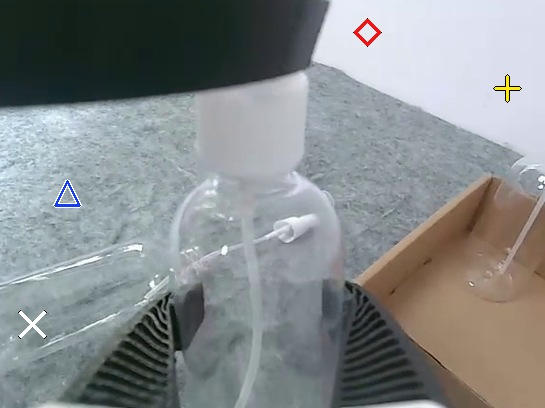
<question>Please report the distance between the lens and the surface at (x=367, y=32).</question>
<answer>Somewhere near 46.8 cm.</answer>
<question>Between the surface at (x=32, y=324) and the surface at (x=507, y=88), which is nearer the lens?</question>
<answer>It looks like the surface at (x=32, y=324) is nearer.</answer>
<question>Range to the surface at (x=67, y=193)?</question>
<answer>Estimated at 32.8 cm.</answer>
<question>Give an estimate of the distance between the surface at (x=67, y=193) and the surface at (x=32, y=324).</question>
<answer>Around 11.4 cm.</answer>
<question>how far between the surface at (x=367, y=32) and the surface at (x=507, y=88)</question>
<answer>About 15.8 cm.</answer>
